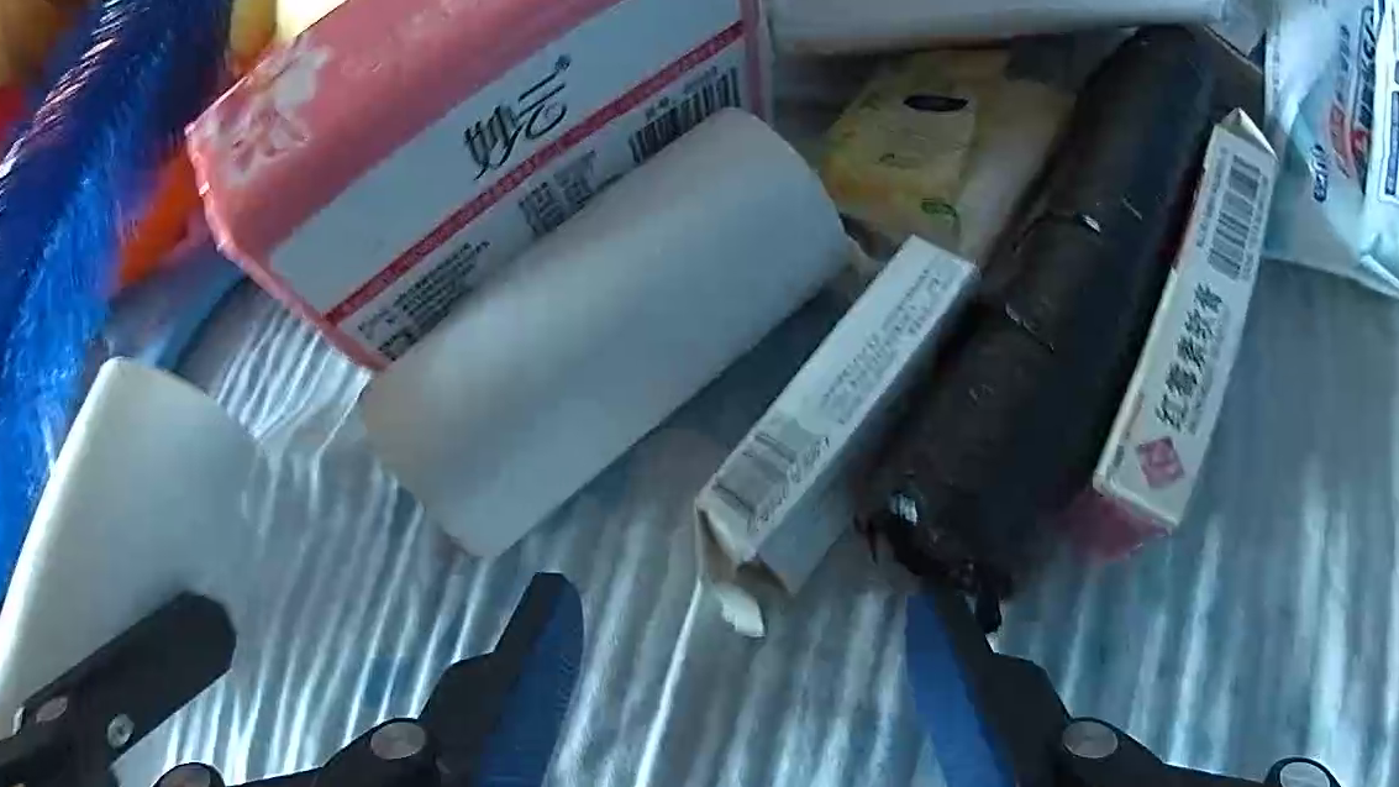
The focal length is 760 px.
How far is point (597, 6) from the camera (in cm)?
12.3
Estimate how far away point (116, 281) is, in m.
0.179
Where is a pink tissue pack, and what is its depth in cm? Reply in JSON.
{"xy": [499, 93], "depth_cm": 12.0}
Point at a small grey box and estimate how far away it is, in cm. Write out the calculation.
Pixel: (845, 402)
Endpoints: (713, 588), (965, 259)
Span in the image = √((965 − 713)² + (588 − 259)²) = 414 px
True span ≈ 7.8 cm
Distance from the camera = focal length × true span / span in the image = 760 × 7.8 / 414 = 14.3 cm
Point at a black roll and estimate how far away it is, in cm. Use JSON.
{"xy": [1067, 290], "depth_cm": 13.3}
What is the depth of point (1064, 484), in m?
0.122
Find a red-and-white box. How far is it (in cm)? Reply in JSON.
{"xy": [1190, 340], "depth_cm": 12.5}
